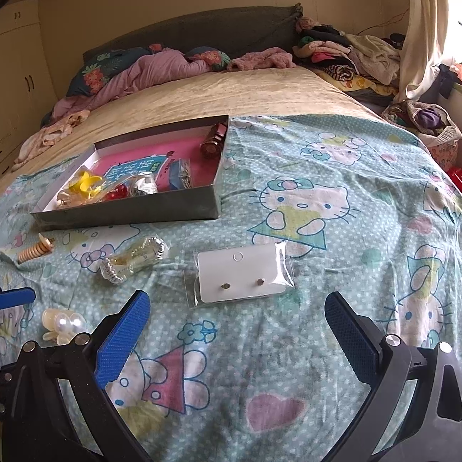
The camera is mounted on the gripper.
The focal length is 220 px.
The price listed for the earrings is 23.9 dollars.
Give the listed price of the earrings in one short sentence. The listed price of the earrings is 23.9 dollars.
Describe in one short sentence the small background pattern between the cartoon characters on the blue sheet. The blue sheet has small white dots between the characters.
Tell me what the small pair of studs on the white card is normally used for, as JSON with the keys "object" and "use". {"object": "stud earrings", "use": "worn in the ears as jewelry"}
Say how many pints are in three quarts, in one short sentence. There are six pints in three quarts.
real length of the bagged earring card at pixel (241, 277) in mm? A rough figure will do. 73mm
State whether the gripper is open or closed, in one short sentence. The gripper is open.
